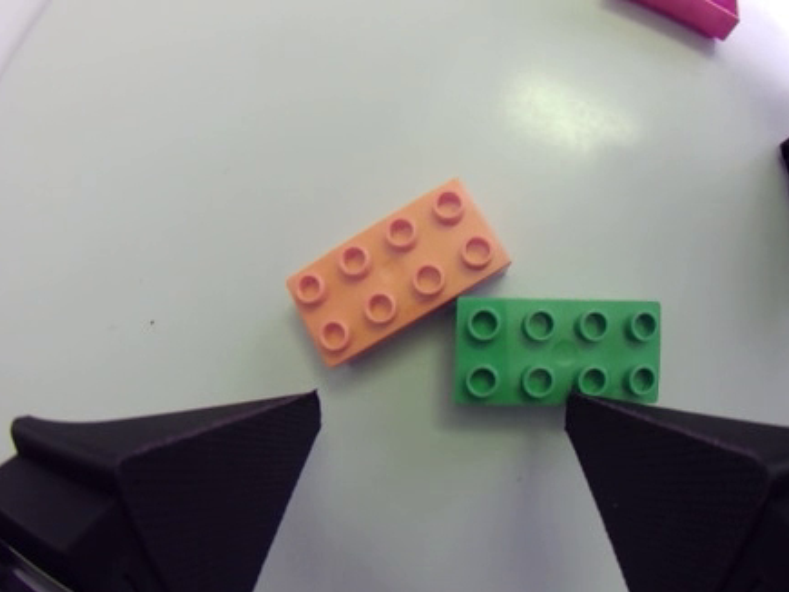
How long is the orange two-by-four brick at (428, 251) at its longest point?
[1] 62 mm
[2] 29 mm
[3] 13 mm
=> [1]
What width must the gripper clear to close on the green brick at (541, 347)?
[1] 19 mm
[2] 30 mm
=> [2]
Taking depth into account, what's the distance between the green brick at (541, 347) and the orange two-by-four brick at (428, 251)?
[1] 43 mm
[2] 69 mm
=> [1]
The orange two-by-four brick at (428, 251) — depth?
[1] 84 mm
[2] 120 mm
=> [2]
